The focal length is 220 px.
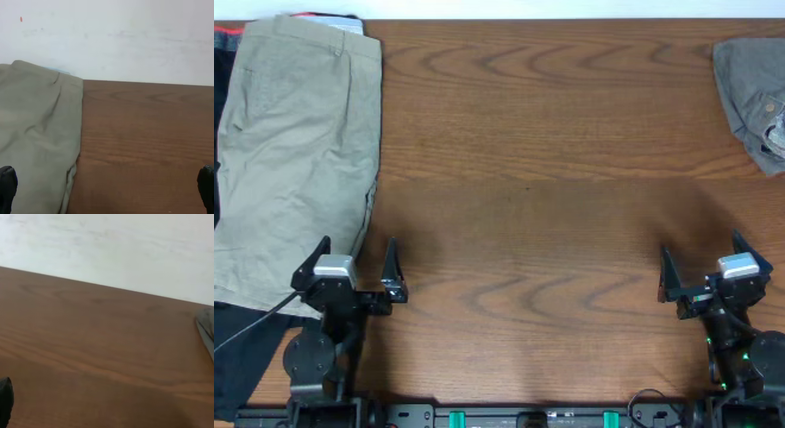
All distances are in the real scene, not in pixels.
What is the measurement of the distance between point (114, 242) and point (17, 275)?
0.298m

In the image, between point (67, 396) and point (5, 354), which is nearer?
point (67, 396)

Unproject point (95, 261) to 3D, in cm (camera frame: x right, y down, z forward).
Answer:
(-3.1, -16.6, 60.6)

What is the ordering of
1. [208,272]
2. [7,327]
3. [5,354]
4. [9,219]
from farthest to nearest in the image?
[9,219] > [208,272] > [7,327] > [5,354]

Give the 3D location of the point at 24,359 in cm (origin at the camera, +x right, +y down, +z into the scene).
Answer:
(-13.1, 6.0, 35.2)

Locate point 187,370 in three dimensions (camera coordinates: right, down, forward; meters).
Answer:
(0.135, 0.083, 0.359)

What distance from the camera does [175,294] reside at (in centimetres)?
59.8

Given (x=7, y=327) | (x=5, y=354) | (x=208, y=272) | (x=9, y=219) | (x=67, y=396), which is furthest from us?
(x=9, y=219)

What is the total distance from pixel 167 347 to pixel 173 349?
1.2 cm

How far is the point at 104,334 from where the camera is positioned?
0.427 m

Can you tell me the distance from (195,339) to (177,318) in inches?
3.11

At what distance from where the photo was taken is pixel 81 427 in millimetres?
261

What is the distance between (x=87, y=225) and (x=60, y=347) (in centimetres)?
34.6

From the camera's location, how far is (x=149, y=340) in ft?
1.385

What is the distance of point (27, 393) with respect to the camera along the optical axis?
0.298 meters

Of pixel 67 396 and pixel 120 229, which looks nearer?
pixel 67 396

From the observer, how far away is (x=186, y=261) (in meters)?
0.546

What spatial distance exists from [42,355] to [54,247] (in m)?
0.367

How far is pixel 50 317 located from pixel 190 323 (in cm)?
31.6

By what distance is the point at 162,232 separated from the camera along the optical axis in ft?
1.727

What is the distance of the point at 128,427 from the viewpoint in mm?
265

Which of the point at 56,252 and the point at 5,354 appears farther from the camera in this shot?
the point at 56,252

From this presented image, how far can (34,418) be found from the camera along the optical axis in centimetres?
26.7
